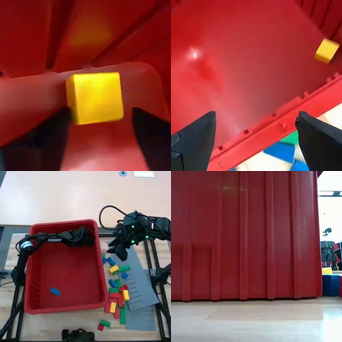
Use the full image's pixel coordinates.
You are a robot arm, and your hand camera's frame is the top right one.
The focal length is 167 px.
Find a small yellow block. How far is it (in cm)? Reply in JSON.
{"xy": [326, 50], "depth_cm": 30.8}
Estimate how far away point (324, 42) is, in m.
0.311
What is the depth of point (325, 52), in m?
0.309
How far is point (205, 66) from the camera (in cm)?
40.0
